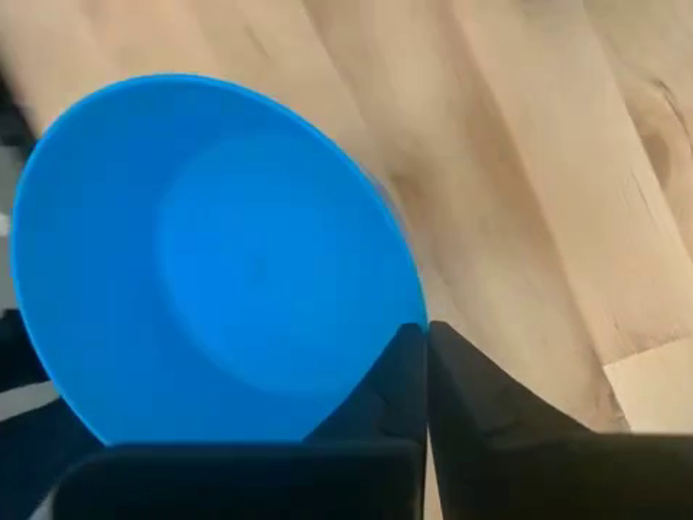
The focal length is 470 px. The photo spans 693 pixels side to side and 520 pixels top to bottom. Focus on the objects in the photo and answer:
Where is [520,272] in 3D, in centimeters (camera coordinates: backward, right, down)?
(-18.8, 7.2, 0.5)

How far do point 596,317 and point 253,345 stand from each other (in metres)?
0.135

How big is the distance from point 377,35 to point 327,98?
0.032m

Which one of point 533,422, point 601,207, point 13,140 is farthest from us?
point 13,140

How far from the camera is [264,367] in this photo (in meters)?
0.160

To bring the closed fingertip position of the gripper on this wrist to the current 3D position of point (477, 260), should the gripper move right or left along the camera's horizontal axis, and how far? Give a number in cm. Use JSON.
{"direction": "right", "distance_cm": 3.6}

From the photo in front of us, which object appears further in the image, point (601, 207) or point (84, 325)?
point (601, 207)

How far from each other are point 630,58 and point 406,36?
83mm

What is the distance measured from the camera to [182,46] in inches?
8.30

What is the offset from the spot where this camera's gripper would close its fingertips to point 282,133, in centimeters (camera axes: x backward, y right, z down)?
(-2.8, -3.7, -5.5)

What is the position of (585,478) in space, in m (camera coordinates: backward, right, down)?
(-0.037, 0.020, 0.018)

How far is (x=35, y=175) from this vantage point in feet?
0.432

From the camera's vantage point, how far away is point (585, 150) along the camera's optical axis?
172 mm

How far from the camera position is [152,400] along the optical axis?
152 millimetres

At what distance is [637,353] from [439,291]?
0.084m

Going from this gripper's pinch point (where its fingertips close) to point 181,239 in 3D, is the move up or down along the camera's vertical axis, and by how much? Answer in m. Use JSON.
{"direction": "up", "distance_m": 0.026}

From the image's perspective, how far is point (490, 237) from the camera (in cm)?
18.9

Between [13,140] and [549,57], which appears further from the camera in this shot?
[13,140]

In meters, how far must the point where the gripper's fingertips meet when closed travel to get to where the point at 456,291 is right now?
0.094

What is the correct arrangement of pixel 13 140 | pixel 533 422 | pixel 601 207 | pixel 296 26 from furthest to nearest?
pixel 13 140 → pixel 296 26 → pixel 601 207 → pixel 533 422

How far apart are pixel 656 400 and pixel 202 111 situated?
200 millimetres

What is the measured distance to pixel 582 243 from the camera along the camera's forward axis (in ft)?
0.586

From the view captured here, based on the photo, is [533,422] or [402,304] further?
[402,304]

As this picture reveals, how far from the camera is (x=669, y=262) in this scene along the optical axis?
0.171 m

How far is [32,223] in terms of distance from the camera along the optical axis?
138 millimetres

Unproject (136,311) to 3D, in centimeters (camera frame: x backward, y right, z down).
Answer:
(-15.9, -6.9, 1.7)

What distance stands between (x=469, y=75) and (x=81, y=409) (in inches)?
6.87
